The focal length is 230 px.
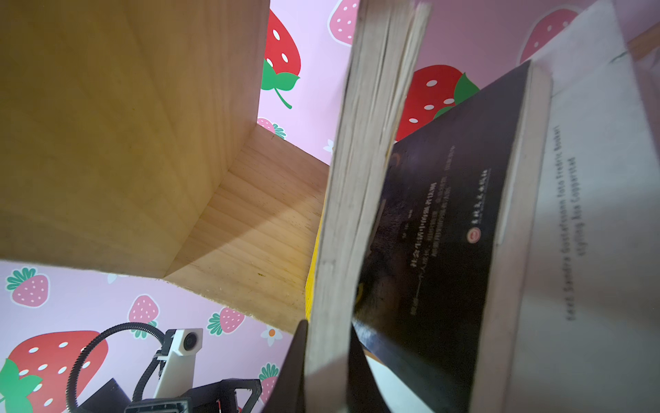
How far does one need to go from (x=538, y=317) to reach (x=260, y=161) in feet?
0.92

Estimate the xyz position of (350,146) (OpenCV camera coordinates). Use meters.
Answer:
(0.007, -0.015, 0.066)

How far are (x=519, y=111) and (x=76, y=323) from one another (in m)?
0.88

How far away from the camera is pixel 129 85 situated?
9.0cm

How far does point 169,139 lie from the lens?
131 millimetres

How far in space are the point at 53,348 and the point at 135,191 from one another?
741 mm

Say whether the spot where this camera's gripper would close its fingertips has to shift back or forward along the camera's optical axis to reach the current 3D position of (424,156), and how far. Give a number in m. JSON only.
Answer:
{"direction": "forward", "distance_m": 0.067}

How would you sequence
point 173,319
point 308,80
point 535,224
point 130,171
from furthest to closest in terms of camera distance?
point 173,319 > point 308,80 > point 130,171 > point 535,224

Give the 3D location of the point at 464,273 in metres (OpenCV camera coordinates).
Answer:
(0.058, 0.028, 0.097)

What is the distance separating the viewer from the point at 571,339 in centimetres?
6.8

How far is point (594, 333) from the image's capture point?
0.06m

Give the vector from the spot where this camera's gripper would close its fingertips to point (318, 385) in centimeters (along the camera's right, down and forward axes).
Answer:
(-0.1, -0.1, -2.8)

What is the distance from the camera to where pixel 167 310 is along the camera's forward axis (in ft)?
2.04

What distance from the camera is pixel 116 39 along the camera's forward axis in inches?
3.04

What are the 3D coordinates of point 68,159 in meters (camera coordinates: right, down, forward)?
(-0.090, -0.014, 0.080)

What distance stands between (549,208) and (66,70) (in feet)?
0.55

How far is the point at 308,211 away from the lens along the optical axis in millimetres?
298

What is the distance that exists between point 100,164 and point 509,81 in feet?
0.64

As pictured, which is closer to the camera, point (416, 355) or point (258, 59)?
point (416, 355)

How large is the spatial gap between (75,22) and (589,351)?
0.543 ft

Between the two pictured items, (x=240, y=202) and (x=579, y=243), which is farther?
(x=240, y=202)

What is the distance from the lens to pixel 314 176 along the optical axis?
12.43 inches

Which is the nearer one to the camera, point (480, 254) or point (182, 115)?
point (480, 254)

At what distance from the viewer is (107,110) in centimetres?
8.6

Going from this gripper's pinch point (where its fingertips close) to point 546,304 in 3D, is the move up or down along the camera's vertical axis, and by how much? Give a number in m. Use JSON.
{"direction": "up", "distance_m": 0.019}

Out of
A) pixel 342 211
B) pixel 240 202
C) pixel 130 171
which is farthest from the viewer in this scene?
pixel 240 202

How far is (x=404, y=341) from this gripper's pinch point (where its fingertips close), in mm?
43
